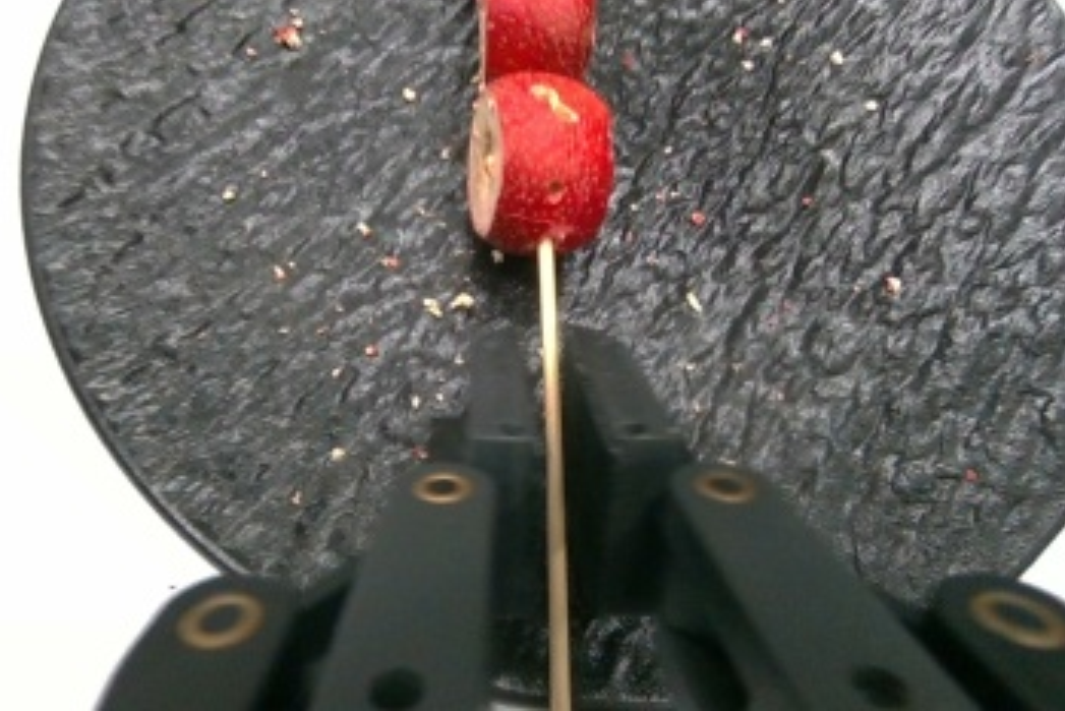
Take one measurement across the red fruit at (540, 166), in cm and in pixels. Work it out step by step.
True size ≈ 2.5 cm
Endpoints: (540, 74), (540, 239)
Size in the image = 239 - 74 = 165 px
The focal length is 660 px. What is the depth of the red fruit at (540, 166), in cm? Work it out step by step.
Depth = focal length · true size / size in the image = 660 · 2.5 / 165 = 10.0 cm
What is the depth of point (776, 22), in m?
0.151
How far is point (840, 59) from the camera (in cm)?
14.8
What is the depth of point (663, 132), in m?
0.142
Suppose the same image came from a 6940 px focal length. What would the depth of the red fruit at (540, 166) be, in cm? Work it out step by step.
Depth = focal length · true size / size in the image = 6940 · 2.5 / 165 = 105.2 cm
